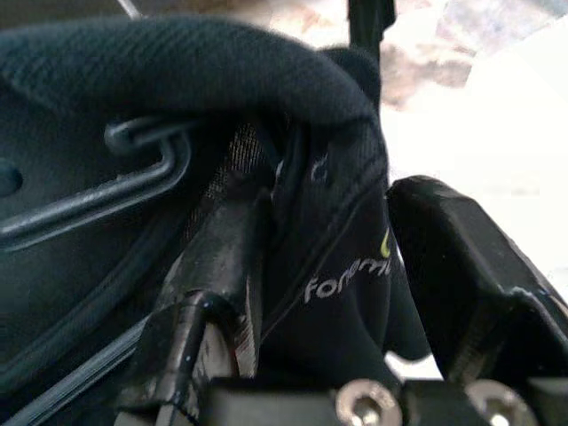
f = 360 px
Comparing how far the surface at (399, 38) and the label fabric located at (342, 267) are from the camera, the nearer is the label fabric located at (342, 267).
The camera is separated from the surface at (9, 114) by 0.07 metres.
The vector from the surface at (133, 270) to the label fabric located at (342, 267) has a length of 0.06 metres.
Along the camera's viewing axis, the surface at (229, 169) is 0.10 metres out.
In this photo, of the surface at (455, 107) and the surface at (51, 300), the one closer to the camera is the surface at (51, 300).
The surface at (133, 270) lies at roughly 0.10 metres from the camera.
